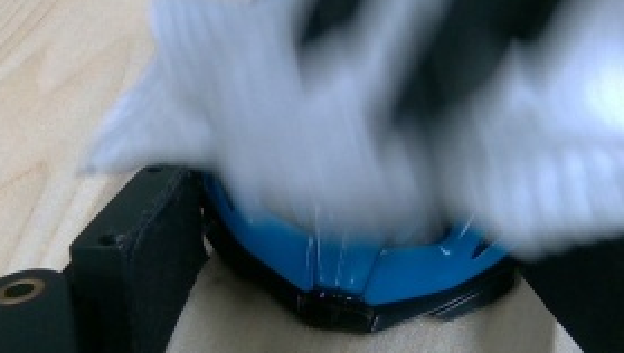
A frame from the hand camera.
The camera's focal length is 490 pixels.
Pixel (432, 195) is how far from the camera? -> Around 6.2 cm
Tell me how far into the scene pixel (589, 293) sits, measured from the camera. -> Around 7.2 cm
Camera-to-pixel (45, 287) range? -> Around 6.2 cm
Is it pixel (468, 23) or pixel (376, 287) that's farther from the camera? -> Pixel (376, 287)
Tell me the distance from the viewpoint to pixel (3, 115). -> Around 12.9 cm
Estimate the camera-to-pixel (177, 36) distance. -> Around 7.5 cm
